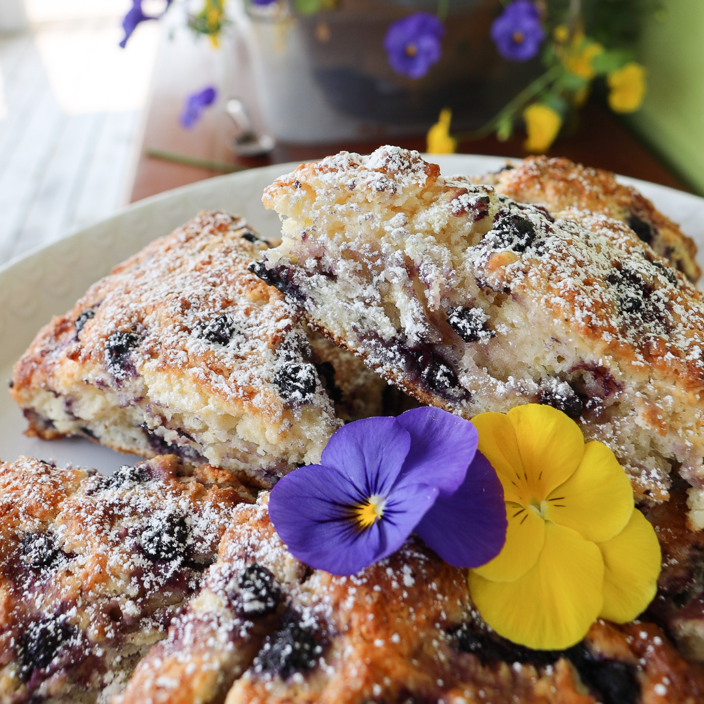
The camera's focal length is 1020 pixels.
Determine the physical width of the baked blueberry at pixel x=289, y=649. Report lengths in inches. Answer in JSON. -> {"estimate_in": 0.4}
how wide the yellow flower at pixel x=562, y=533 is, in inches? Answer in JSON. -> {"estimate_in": 1.4}
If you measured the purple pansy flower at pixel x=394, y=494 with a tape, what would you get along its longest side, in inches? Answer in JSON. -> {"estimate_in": 1.8}
